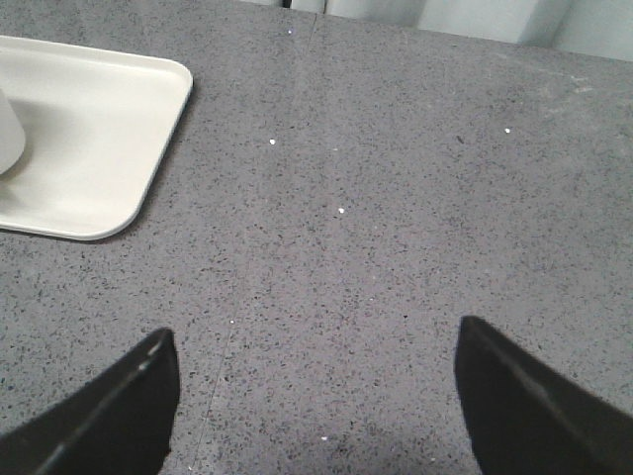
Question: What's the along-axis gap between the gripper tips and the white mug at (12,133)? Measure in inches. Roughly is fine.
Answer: 12 in

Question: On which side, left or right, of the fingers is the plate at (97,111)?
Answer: Left

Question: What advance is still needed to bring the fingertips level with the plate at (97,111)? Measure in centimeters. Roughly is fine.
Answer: 36 cm

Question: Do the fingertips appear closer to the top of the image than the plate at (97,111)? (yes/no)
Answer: No

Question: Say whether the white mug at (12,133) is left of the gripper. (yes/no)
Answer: Yes

